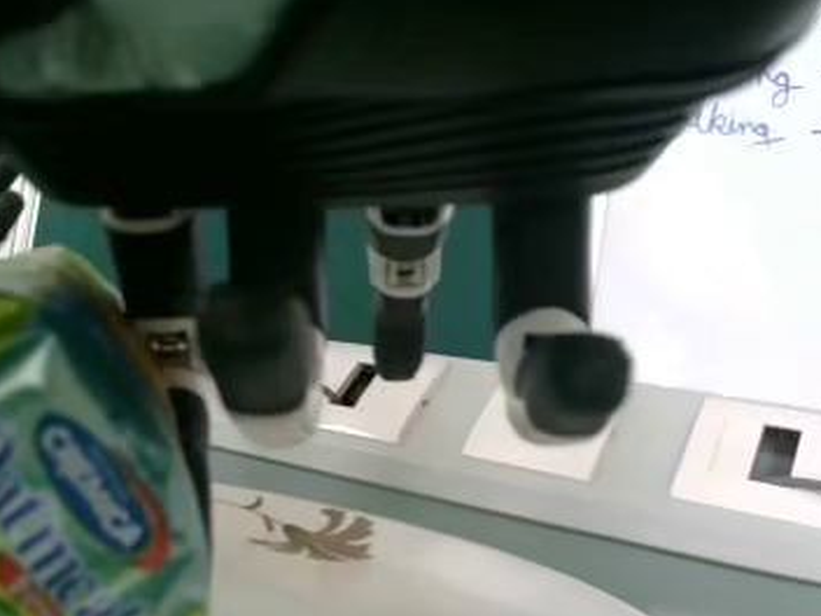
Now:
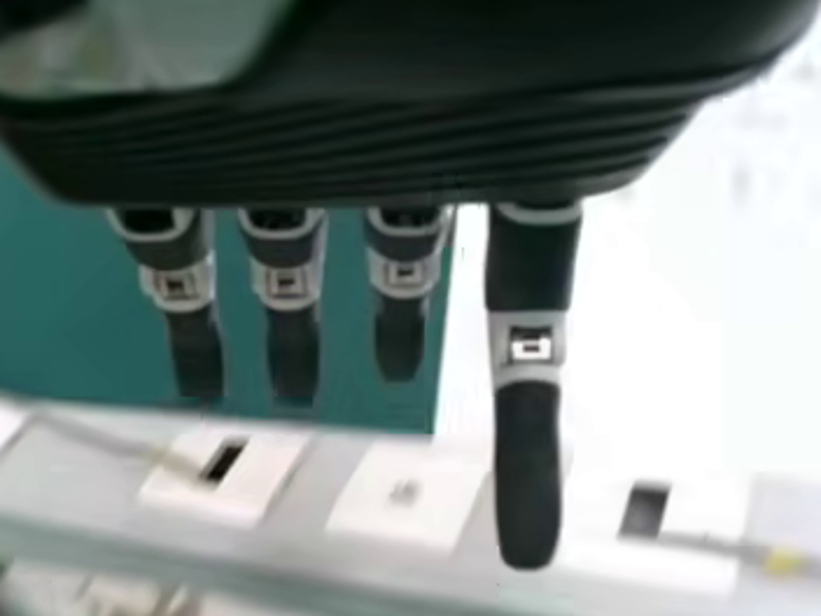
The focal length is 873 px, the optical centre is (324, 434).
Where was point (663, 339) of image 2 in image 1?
[799, 285]
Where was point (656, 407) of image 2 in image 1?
[789, 352]
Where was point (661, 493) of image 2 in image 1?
[792, 437]
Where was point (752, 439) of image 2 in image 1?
out of view
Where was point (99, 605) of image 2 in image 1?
[271, 520]
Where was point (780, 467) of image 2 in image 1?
out of view
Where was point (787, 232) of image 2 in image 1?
out of view
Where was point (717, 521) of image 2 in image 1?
out of view
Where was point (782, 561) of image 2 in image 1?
out of view
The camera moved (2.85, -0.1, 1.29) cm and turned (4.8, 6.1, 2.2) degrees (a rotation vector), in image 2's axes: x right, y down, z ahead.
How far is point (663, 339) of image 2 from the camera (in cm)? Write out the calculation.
Match in image 1: (799, 285)
Lens distortion: too large to triangulate
Depth by eye ≈ 53.9 cm
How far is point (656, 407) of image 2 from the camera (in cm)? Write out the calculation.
Match in image 1: (789, 352)
Lens distortion: too large to triangulate
Depth by eye ≈ 53.6 cm
